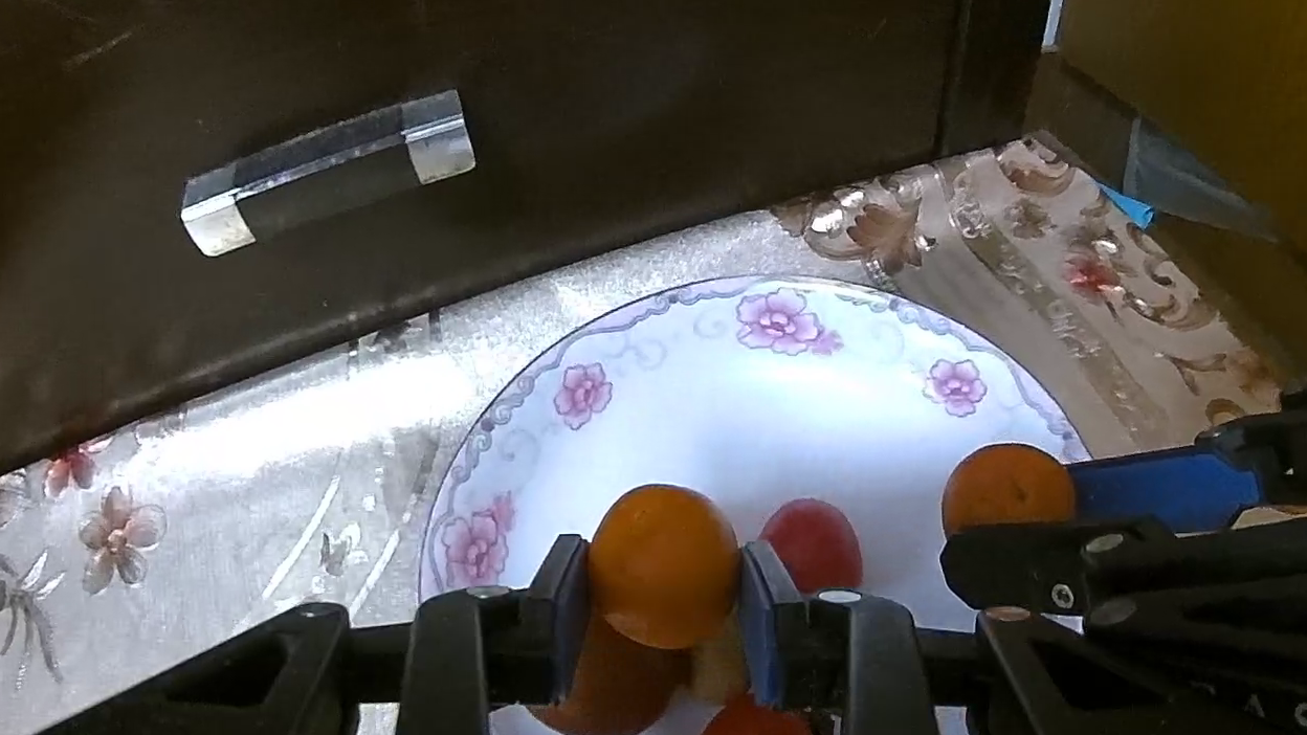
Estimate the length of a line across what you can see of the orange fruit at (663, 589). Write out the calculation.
Real span ≈ 3.1 cm
Endpoints: (663, 485), (663, 648)
Apparent span = 648 − 485 = 163 px
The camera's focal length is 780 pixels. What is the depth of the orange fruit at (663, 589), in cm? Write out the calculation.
Depth = focal length × real span ÷ apparent span = 780 × 3.1 ÷ 163 = 14.8 cm
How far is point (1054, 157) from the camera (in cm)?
30.5
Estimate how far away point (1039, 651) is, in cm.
8.4
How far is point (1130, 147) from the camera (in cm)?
71.0
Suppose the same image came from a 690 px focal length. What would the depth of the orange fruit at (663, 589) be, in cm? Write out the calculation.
Depth = focal length × real span ÷ apparent span = 690 × 3.1 ÷ 163 = 13.1 cm
